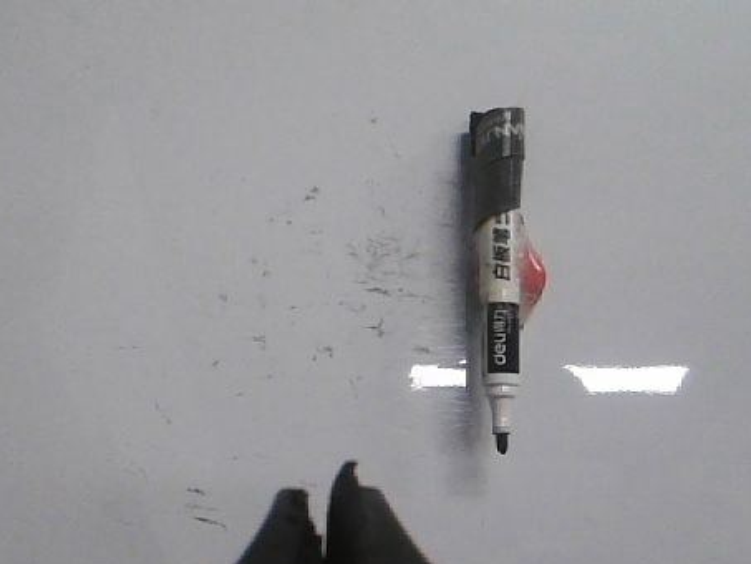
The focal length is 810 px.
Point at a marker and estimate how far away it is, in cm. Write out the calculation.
Position in the image: (506, 257)
Edge pixels: (499, 108), (516, 393)
Apparent size = √((516 - 499)² + (393 - 108)²) = 286 px
True size ≈ 11.3 cm
Depth = focal length · true size / apparent size = 810 · 11.3 / 286 = 32.0 cm
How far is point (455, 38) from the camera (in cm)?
35.2
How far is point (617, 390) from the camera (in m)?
0.340
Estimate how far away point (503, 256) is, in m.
0.319
